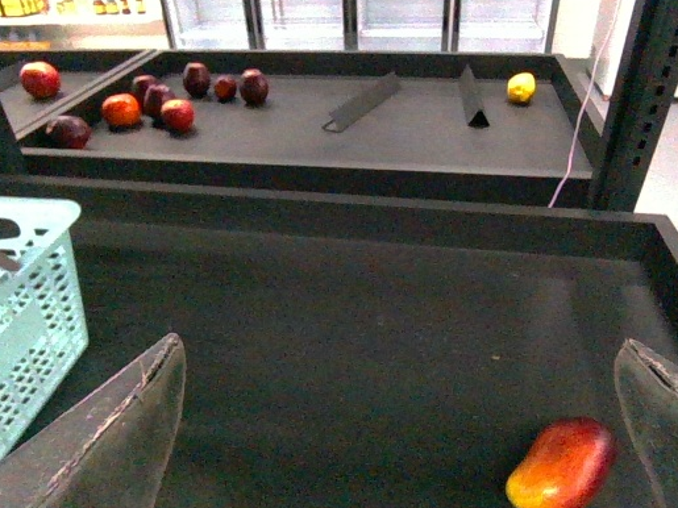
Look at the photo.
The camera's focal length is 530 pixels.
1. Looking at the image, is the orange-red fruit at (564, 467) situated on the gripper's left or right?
Right
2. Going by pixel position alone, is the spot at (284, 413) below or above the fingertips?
Below
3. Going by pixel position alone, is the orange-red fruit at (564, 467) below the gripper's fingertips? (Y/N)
Y
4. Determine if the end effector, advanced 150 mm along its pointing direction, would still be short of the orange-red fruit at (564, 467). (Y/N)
Y
